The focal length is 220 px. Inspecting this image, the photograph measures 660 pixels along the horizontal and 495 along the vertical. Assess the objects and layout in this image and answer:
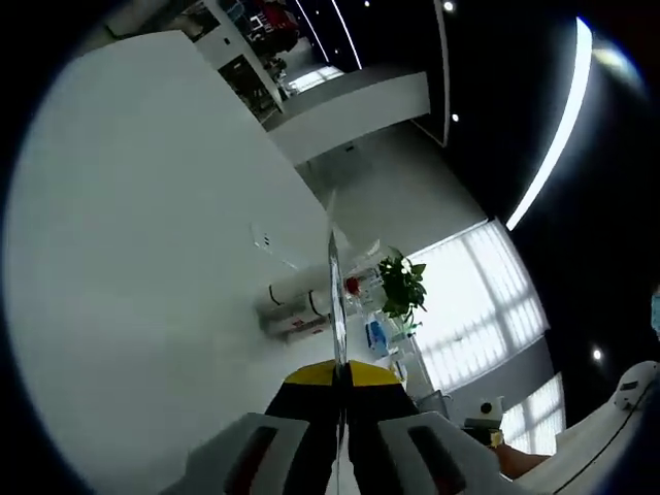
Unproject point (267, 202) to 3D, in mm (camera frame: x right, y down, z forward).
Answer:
(-163, -134, 465)

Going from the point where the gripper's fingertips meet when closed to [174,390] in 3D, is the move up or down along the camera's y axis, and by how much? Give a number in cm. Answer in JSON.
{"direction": "down", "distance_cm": 4.9}

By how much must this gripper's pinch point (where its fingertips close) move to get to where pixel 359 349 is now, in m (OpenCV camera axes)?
(0.066, 0.225, 0.525)

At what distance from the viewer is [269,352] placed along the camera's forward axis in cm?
25.6

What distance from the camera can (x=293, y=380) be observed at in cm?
8.6

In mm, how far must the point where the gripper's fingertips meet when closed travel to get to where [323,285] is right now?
128

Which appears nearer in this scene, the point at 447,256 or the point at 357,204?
the point at 447,256

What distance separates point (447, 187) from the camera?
2.602 meters

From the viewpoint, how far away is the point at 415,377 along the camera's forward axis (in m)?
2.010

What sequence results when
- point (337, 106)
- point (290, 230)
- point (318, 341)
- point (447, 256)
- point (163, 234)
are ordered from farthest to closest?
point (447, 256) → point (337, 106) → point (290, 230) → point (318, 341) → point (163, 234)

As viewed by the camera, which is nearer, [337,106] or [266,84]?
[266,84]

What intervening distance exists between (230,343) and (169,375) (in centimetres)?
8.8

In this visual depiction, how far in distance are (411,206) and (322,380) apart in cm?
283.8

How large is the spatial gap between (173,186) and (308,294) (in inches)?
8.39

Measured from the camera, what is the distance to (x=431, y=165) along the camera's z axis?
2.758 m

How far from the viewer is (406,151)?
2.932 m

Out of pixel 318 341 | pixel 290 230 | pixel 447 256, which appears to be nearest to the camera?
pixel 318 341

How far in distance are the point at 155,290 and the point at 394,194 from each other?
2930mm

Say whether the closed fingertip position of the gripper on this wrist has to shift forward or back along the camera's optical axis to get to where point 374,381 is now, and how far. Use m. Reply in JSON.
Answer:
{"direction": "back", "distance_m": 0.040}

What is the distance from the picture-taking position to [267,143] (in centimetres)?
65.8

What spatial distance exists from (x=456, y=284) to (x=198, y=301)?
258.4cm

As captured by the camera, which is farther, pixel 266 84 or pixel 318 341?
pixel 266 84

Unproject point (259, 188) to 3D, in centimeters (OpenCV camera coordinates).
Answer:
(-18.1, -16.6, 45.1)

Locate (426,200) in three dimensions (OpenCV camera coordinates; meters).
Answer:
(1.143, -0.801, 2.624)

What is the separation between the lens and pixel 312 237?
727mm

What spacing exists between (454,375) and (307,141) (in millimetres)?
3231

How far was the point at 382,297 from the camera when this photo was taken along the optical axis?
1056mm
